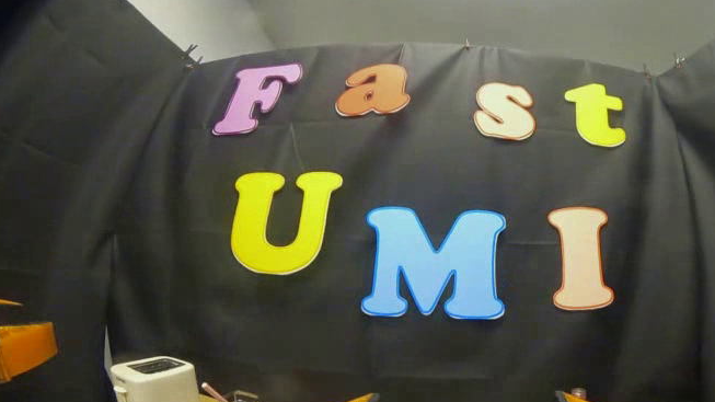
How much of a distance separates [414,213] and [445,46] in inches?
29.45

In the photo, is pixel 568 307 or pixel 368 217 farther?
pixel 368 217

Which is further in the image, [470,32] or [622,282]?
[470,32]

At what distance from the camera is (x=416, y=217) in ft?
2.935

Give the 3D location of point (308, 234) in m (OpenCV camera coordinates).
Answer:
(-0.135, 0.098, 0.938)

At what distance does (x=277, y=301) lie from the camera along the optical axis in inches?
35.18

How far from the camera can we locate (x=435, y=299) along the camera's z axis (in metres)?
0.799

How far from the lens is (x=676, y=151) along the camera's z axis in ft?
2.411

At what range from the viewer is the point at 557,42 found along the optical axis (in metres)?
1.906

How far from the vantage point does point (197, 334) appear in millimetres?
916

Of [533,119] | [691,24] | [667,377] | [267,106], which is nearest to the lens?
[667,377]

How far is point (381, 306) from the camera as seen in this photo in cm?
82.4

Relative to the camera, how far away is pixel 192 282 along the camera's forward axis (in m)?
0.968

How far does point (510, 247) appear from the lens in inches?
31.76

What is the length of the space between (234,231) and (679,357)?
1290 millimetres

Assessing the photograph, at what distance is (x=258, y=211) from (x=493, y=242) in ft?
2.164

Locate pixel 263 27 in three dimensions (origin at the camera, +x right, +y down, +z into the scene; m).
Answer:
(-0.792, -1.417, 2.220)

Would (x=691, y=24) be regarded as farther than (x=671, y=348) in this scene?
Yes

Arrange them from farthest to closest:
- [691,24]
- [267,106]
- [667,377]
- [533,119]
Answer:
1. [691,24]
2. [267,106]
3. [533,119]
4. [667,377]

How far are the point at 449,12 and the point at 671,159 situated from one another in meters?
1.830

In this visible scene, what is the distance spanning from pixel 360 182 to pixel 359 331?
0.445 metres

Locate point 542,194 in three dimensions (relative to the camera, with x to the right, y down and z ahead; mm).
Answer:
(486, -31, 840)

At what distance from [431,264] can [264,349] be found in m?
0.526
